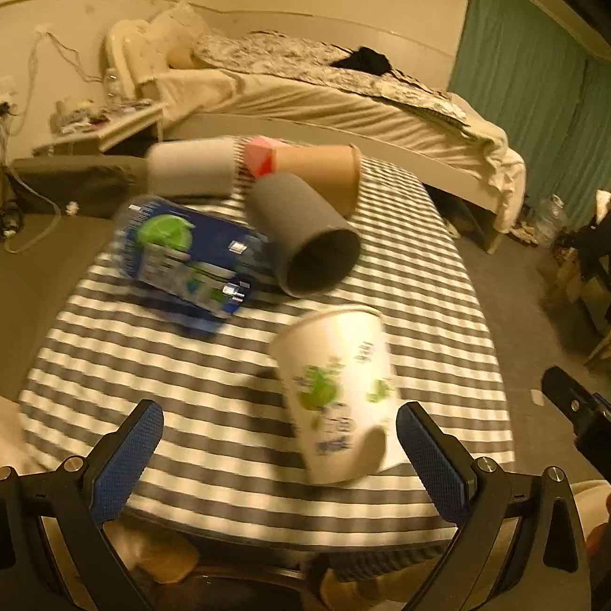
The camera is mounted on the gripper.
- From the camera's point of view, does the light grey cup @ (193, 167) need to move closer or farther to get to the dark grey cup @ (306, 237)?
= closer
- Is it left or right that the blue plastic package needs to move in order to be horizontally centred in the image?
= right
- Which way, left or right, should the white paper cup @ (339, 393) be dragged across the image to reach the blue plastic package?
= left
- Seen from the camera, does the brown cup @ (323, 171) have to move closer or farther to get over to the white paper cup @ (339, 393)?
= closer
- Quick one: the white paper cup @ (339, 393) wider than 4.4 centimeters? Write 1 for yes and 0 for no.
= 1
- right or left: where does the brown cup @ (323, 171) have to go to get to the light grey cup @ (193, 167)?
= left
